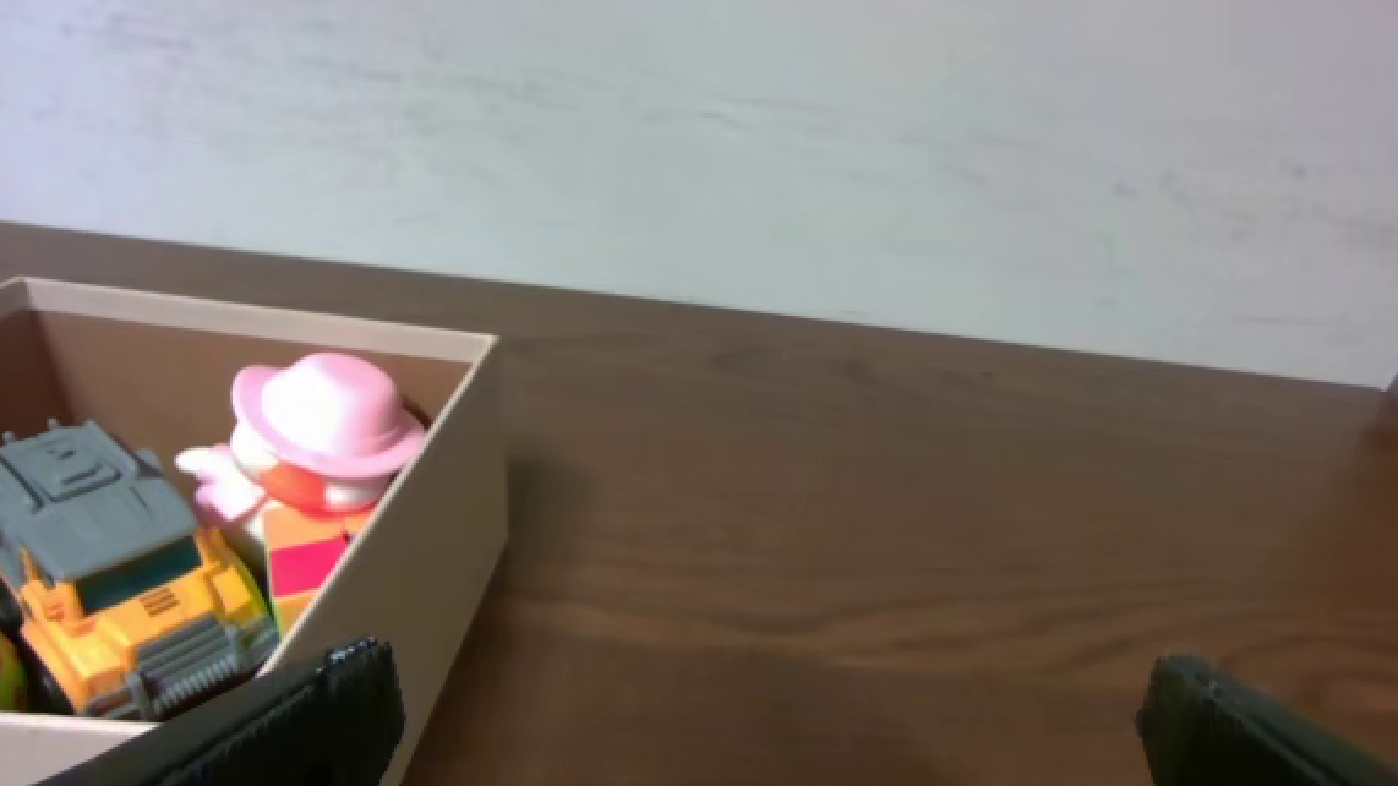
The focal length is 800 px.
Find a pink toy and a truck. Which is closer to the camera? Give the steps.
Pink toy: pixel (326, 434), depth ≈ 26.1 cm
Truck: pixel (126, 596), depth ≈ 23.6 cm
Comparison: 23.6 < 26.1
Closer: truck
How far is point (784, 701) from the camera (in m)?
0.303
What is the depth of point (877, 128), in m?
0.557
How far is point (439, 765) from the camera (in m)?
0.261
